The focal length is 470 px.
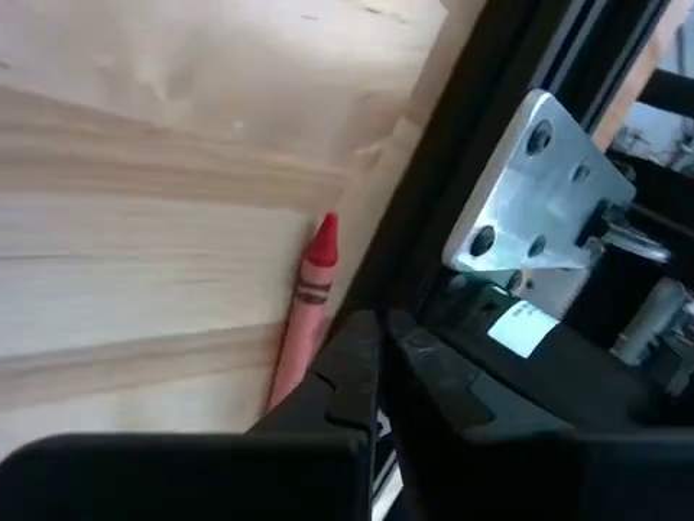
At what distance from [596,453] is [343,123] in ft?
0.275

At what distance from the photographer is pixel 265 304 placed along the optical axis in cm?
11.7

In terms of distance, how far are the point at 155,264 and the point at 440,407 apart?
0.058 m

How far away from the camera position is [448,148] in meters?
0.127

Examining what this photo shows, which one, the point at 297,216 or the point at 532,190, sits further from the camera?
the point at 532,190

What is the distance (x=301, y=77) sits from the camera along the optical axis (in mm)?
90

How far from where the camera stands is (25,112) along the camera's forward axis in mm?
63

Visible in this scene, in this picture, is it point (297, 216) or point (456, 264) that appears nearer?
point (297, 216)

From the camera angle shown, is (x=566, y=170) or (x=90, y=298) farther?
(x=566, y=170)

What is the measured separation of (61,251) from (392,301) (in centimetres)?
9.0

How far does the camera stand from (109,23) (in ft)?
0.211

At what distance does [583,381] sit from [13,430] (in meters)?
0.125

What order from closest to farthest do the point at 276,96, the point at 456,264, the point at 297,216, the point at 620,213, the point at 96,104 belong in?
the point at 96,104 → the point at 276,96 → the point at 297,216 → the point at 456,264 → the point at 620,213

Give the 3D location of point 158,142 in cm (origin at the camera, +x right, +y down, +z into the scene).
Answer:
(-3.1, -2.0, 7.8)

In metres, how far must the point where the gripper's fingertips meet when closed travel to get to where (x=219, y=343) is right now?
0.040

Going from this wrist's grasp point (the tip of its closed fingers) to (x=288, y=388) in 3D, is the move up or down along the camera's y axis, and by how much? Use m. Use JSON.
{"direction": "down", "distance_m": 0.018}

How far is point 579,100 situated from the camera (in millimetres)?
150

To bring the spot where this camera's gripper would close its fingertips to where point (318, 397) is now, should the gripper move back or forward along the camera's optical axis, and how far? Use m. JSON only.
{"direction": "back", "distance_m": 0.043}

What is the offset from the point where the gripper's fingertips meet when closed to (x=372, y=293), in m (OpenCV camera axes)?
(-0.002, -0.008, 0.034)

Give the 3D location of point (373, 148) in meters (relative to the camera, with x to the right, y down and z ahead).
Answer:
(0.007, -0.027, 0.115)

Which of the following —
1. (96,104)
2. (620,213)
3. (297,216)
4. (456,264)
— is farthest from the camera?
(620,213)

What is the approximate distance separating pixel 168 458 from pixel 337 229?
9.1 centimetres

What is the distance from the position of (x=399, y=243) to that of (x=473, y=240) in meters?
0.021

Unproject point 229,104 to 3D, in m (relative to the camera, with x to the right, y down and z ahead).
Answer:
(-0.021, -0.027, 0.083)

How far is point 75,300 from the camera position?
0.082m

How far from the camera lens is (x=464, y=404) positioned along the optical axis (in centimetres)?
6.6

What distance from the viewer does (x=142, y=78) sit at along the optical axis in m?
0.071
